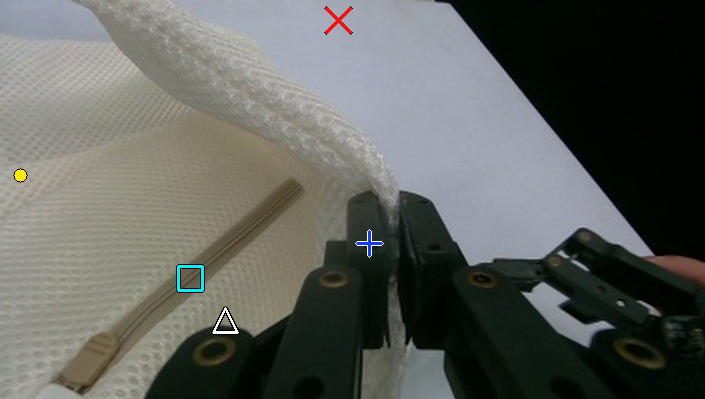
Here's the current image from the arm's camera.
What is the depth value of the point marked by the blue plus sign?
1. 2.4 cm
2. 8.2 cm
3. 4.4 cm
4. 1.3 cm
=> 2. 8.2 cm
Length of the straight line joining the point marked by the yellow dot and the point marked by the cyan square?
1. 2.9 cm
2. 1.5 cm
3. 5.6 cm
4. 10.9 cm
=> 4. 10.9 cm
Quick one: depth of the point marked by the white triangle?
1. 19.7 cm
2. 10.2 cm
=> 1. 19.7 cm
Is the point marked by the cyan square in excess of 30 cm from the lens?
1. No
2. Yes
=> 1. No
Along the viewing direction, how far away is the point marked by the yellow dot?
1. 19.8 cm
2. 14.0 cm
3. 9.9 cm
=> 1. 19.8 cm
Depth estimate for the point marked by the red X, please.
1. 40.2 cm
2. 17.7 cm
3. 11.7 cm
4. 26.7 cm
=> 1. 40.2 cm
